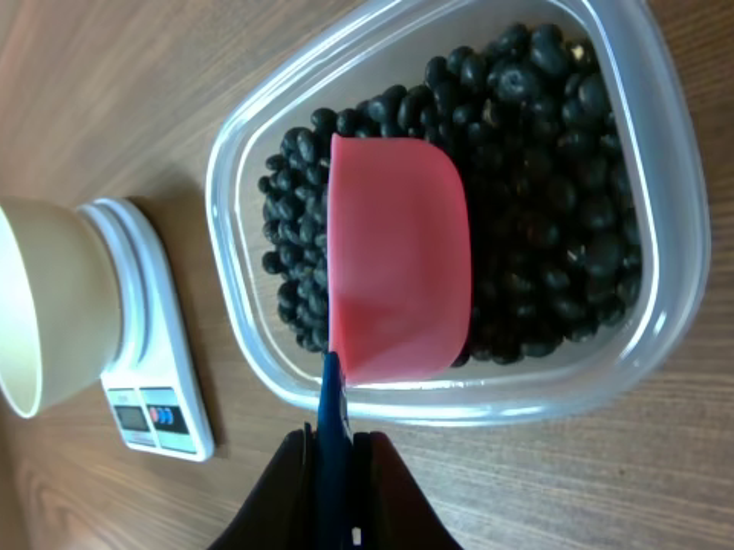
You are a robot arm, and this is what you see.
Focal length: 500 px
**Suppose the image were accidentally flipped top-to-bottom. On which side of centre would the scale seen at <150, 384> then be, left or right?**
left

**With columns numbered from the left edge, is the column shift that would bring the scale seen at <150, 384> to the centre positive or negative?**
positive

